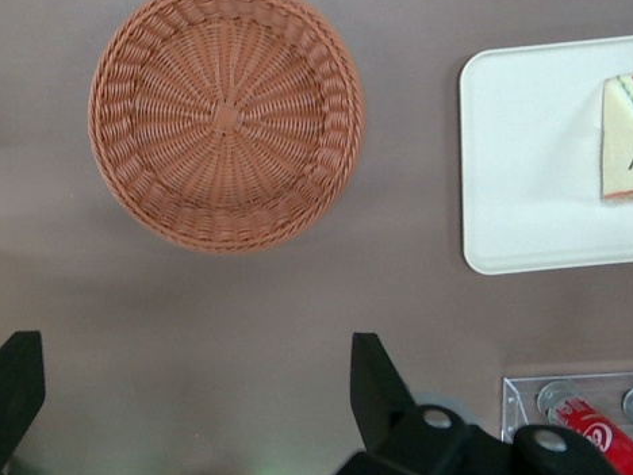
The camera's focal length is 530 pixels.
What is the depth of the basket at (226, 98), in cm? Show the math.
Physical size ≈ 29.2 cm
Edge pixels: (129, 212), (322, 18)
Size in the image = √((322 − 129)² + (212 − 18)²) = 274 px
Distance = focal length × physical size ÷ size in the image = 530 × 29.2 ÷ 274 = 56.5 cm
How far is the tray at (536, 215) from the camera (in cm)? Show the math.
Physical size ≈ 26.5 cm
Edge pixels: (563, 43), (569, 265)
Size in the image = √((569 − 563)² + (265 − 43)²) = 222 px
Distance = focal length × physical size ÷ size in the image = 530 × 26.5 ÷ 222 = 63.3 cm
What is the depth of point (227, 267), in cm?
64.7
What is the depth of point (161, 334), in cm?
66.6
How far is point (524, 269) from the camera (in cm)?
63.6
